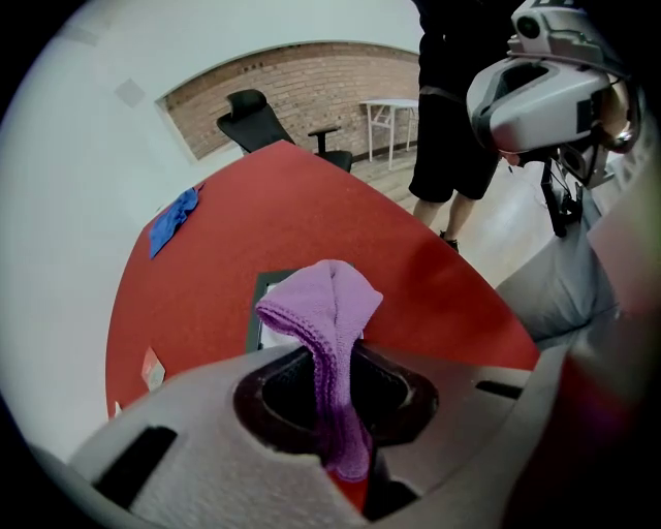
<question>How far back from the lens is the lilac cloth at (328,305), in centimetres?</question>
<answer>10.4 centimeters.</answer>
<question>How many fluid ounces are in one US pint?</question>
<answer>16 fluid ounces</answer>
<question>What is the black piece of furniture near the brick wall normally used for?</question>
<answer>It is normally used for sitting on, such as at a desk.</answer>
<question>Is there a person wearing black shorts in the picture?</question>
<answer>Yes, a person in black shorts is standing beyond the table.</answer>
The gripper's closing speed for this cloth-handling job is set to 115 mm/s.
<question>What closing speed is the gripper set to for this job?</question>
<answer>115 mm/s</answer>
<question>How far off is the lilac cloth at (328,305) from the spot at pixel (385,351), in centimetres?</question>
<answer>4.6 centimeters.</answer>
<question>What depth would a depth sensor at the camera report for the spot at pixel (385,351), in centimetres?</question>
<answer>7.9 centimeters.</answer>
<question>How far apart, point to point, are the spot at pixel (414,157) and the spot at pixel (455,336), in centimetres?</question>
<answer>264.3 centimeters.</answer>
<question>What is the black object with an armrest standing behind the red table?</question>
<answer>It is an office chair.</answer>
